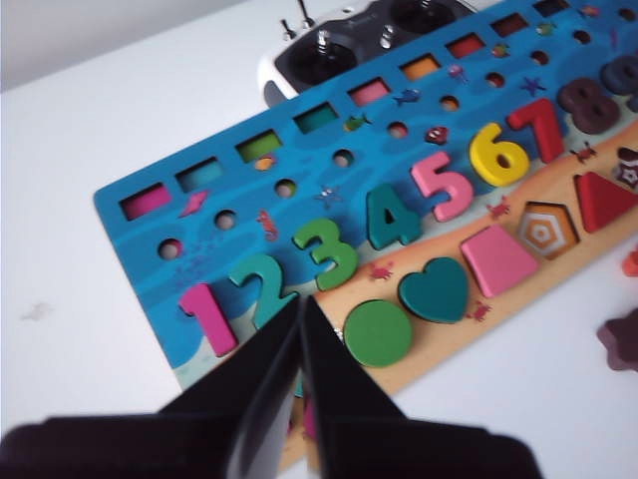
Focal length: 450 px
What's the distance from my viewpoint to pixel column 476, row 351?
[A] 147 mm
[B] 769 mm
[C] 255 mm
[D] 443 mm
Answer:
C
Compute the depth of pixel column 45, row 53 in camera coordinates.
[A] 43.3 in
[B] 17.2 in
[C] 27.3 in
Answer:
B
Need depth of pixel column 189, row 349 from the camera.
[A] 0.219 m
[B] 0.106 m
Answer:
A
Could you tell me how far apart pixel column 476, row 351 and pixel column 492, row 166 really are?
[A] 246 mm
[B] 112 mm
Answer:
B
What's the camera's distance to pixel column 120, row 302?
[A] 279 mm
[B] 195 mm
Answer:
A
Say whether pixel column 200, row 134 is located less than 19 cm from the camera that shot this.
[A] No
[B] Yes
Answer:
A
